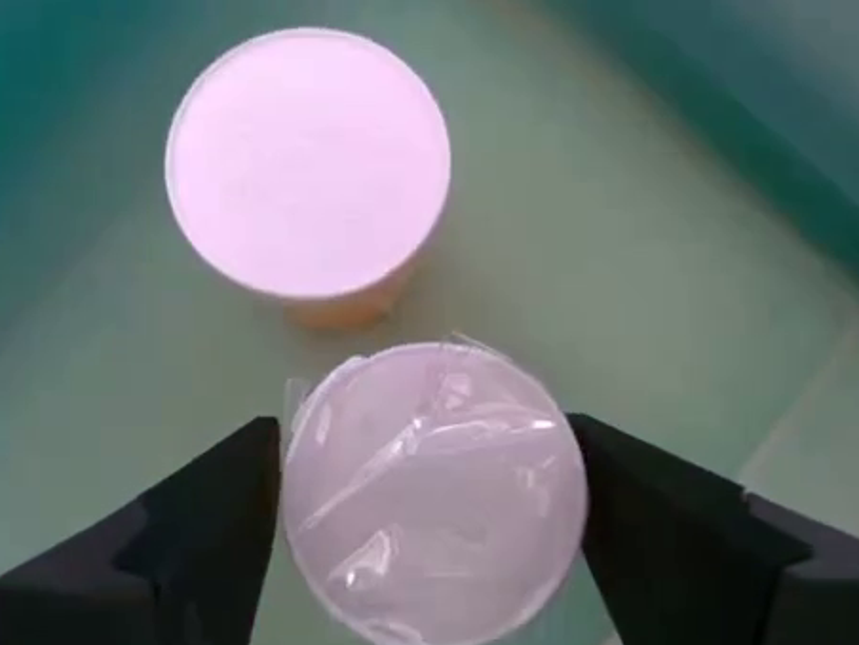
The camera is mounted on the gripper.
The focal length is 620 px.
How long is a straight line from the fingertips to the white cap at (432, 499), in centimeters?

2.4

